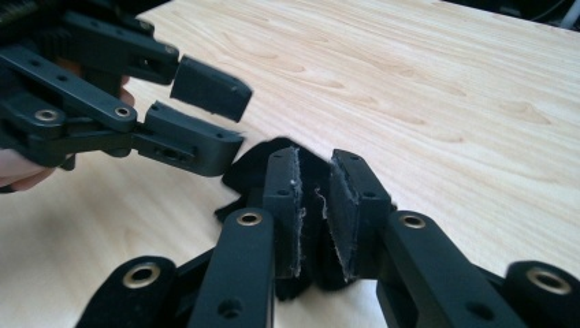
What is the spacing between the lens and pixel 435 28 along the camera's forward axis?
0.354 metres

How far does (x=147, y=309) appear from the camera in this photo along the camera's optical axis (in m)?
0.047

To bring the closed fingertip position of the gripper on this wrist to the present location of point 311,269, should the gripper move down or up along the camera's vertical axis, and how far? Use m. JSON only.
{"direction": "down", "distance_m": 0.055}

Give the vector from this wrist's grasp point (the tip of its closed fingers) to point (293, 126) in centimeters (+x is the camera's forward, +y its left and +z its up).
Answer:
(14.9, 0.5, 3.9)

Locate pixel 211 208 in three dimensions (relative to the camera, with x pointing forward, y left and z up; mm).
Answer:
(213, 56, -32)

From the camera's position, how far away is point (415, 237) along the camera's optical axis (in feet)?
0.205

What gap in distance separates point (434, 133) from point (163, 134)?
0.705 feet

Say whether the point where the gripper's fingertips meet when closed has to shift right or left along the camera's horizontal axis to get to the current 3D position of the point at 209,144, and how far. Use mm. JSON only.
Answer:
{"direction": "left", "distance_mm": 38}

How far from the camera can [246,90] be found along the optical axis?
0.162 m

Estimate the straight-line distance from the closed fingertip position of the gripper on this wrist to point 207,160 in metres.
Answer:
0.042

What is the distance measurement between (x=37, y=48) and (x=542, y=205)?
0.295 metres

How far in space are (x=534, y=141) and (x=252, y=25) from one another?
0.333 m

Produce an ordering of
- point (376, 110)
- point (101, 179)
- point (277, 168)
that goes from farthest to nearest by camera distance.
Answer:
point (376, 110) > point (101, 179) > point (277, 168)

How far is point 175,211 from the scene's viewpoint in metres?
0.214

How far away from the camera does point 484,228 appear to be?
18.8 centimetres

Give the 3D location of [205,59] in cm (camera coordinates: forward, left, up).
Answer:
(34.4, 9.7, 12.1)

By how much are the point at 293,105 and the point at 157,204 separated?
14.5cm

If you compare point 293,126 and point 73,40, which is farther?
point 293,126

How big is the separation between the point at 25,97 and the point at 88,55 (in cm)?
4.9

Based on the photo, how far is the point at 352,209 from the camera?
0.251 feet

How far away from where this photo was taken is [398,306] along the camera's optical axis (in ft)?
0.212

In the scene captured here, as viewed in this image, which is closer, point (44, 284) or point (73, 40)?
point (73, 40)

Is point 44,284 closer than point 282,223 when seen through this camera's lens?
No

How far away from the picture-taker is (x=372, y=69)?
1.014ft

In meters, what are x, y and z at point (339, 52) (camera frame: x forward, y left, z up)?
(0.334, -0.057, 0.125)

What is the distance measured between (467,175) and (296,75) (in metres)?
0.185

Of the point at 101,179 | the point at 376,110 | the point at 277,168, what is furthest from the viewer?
the point at 376,110
